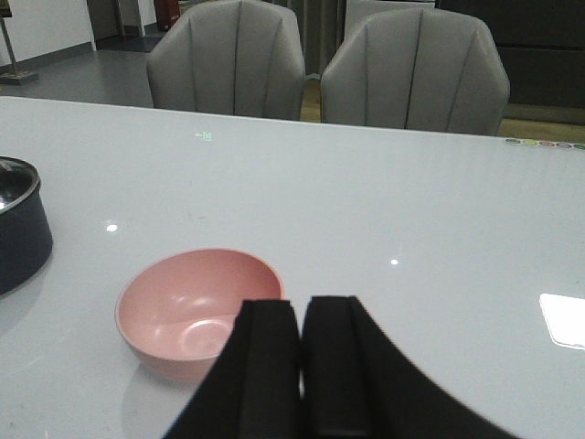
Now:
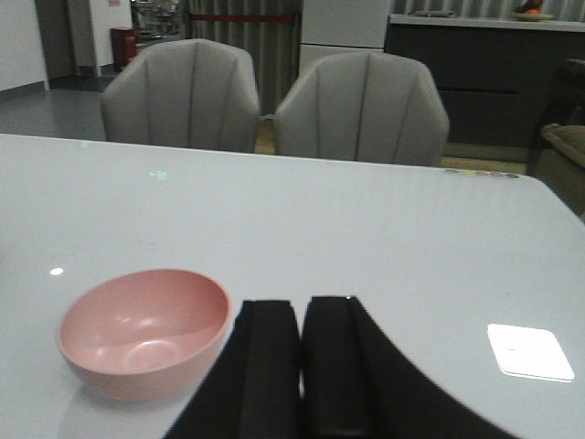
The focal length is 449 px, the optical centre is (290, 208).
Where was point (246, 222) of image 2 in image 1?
[294, 196]
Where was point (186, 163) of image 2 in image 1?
[232, 132]
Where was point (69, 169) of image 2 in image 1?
[120, 139]
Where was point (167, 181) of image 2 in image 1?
[214, 151]
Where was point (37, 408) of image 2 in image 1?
[99, 383]
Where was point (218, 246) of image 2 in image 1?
[267, 221]
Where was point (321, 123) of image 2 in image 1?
[369, 85]
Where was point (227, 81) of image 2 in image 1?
[271, 43]
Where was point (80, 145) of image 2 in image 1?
[129, 114]
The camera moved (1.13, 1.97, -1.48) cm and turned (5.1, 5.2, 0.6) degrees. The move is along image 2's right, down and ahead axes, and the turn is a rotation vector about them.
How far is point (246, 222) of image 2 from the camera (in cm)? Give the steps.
Match in image 1: (294, 196)
Lens distortion: small
With the camera's turn undone = (294, 196) rotated by (-5.1, -5.2, -0.6) degrees = (253, 236)
Shift in y = 236 − 222 = 14 px
Pixels from centre = 236 − 208 = 28 px
Depth = (focal length × move down − pixels from centre × move ahead) ÷ shift = (449 × 1.97 − 28 × (-1.48)) ÷ 14 = (884.53 − (-41.44)) ÷ 14 = 925.97 ÷ 14 = 66.1 cm
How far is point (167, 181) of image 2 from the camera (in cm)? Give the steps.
Match in image 1: (214, 151)
Lens distortion: small
With the camera's turn undone = (214, 151) rotated by (-5.1, -5.2, -0.6) degrees = (172, 192)
Shift in y = 192 − 181 = 11 px
Pixels from centre = 192 − 208 = -16 px
Depth = (focal length × move down − pixels from centre × move ahead) ÷ shift = (449 × 1.97 − (-16) × (-1.48)) ÷ 11 = (884.53 − 23.68) ÷ 11 = 860.85 ÷ 11 = 78.3 cm
